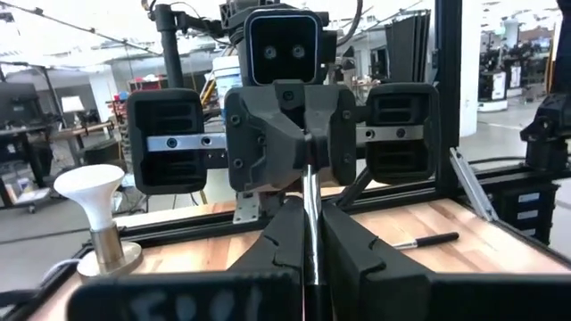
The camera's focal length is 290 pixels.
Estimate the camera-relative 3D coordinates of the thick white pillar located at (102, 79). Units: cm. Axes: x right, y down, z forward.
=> (-267.7, -120.0, 412.0)
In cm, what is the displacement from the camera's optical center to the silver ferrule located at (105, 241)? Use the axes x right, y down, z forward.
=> (-30.2, 12.9, 47.4)
